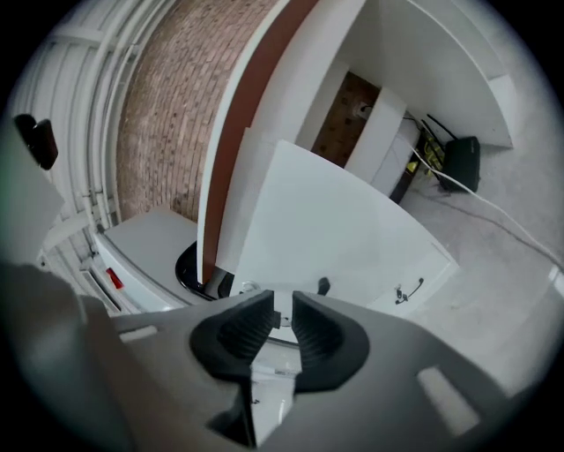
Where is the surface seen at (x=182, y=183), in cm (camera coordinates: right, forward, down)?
(-73.0, 82.1, -30.6)

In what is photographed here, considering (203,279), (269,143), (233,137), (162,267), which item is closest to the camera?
(233,137)

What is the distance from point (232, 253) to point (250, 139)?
0.782 feet

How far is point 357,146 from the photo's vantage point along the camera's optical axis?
1.672ft

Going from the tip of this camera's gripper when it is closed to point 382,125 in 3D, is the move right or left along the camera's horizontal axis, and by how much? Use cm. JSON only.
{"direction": "right", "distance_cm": 45.3}

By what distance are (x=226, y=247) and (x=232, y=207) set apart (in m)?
0.104

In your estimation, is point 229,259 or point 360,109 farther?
point 360,109

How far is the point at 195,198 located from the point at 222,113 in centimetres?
93.1

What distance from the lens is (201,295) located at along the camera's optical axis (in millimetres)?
454

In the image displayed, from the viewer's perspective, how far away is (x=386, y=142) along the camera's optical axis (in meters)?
0.464

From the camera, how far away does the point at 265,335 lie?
92 mm

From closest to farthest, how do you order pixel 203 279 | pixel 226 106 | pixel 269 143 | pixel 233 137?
pixel 226 106, pixel 233 137, pixel 269 143, pixel 203 279

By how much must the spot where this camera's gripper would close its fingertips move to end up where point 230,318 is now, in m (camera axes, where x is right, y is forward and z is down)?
(-0.022, -0.045, -0.002)

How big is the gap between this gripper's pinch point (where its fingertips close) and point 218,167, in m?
0.167

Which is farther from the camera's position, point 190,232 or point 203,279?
point 190,232

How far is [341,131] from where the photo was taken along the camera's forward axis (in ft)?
1.914

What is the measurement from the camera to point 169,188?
33.48 inches

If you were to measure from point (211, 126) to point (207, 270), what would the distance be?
83.6 centimetres

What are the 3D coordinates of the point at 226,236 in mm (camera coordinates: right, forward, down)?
(-120, 273, 24)

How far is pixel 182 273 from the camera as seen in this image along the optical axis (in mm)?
491

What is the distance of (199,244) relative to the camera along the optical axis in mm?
217

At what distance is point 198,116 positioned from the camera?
61.9cm

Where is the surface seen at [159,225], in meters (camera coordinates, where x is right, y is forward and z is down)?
(-0.777, 0.670, 0.003)

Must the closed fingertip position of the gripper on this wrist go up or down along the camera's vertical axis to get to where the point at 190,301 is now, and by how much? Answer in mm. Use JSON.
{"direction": "down", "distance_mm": 258}

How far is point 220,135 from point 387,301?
21.77 inches

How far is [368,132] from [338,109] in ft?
0.724

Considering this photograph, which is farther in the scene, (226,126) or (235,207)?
(235,207)
